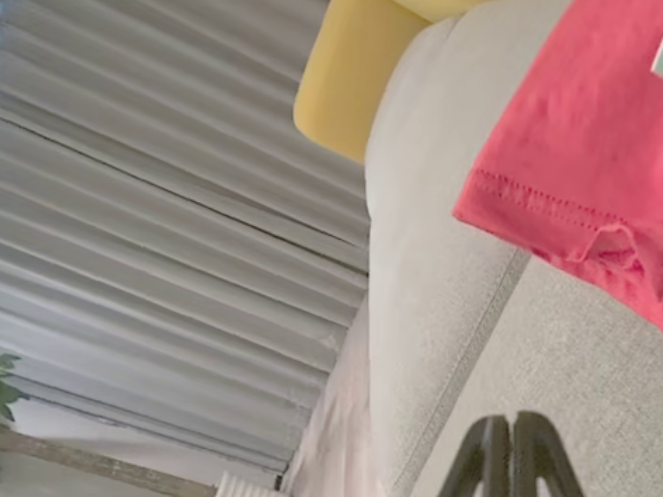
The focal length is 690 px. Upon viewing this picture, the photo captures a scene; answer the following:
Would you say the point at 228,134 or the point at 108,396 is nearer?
the point at 228,134

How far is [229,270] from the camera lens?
156.98 inches

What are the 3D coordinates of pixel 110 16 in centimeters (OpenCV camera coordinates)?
(-97.0, -103.4, 372.0)

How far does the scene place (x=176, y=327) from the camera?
4.091m

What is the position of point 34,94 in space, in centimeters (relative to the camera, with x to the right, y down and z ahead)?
(-135.2, -68.9, 382.8)

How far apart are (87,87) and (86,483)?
191.8 cm

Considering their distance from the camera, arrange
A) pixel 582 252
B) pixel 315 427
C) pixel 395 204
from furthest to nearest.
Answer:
pixel 315 427 → pixel 395 204 → pixel 582 252

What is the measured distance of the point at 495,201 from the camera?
0.214 m

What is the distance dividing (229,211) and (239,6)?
968mm

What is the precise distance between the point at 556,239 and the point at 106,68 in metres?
3.822

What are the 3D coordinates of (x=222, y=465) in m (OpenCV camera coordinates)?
(-0.637, 1.257, 4.114)

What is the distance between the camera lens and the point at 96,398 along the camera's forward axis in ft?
13.853

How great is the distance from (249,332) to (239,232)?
56.1 centimetres

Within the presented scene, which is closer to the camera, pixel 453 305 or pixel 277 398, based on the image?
pixel 453 305

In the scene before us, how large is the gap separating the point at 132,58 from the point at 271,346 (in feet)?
5.117

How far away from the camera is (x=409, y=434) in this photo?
63.6 centimetres

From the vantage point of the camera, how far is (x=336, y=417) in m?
3.213

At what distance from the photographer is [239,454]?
4.265 metres

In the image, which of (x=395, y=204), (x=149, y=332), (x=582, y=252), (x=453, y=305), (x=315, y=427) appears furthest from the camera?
(x=149, y=332)

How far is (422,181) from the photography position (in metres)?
0.978

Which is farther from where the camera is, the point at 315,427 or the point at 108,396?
the point at 108,396

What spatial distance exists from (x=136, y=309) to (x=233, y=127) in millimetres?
1124

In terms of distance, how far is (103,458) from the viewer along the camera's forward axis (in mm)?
3572
